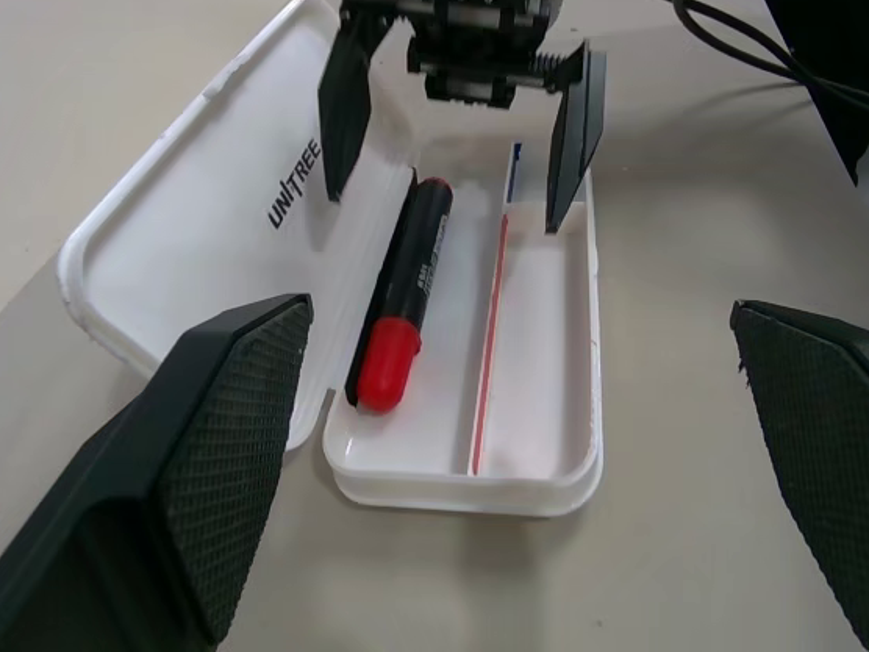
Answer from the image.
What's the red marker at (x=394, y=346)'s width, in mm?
Approximately 16mm.
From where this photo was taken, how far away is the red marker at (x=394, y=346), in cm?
Approximately 22.5cm.
